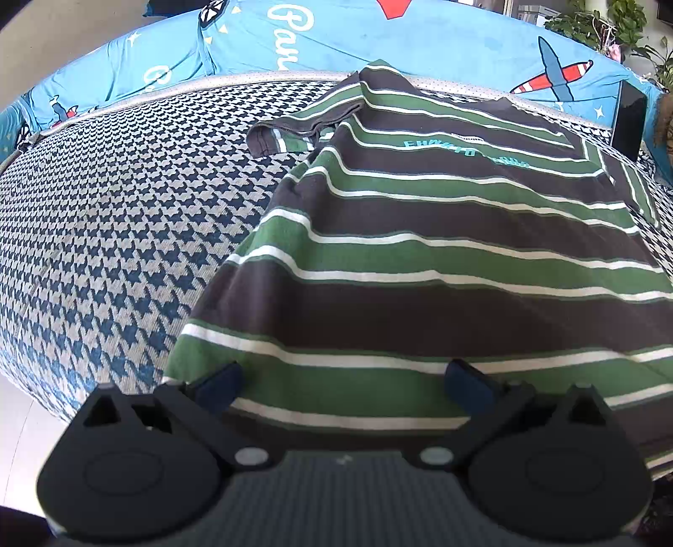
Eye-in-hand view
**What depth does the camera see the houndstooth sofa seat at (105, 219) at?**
24.1 cm

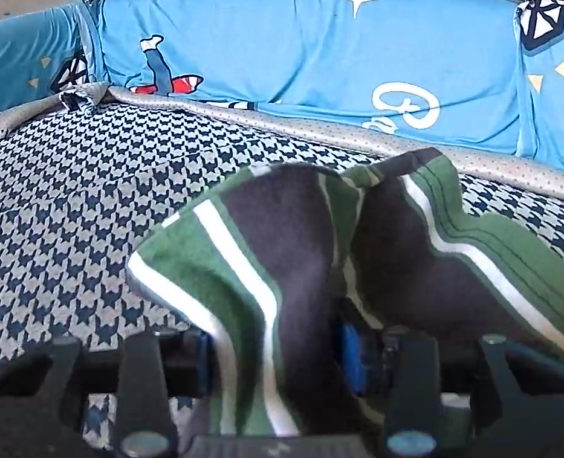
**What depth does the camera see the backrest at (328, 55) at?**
49.2 cm

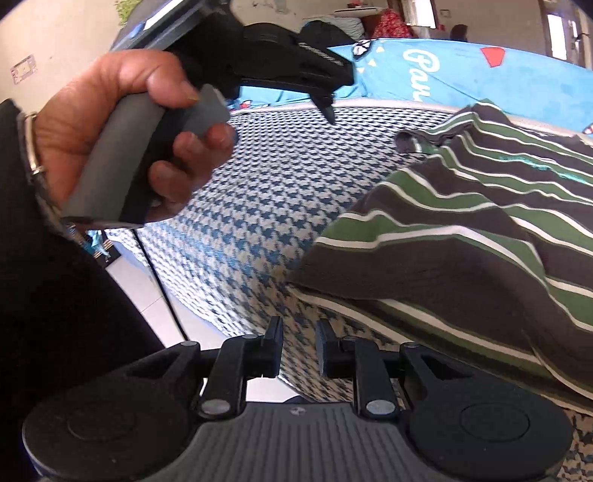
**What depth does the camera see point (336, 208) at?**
28.0 cm

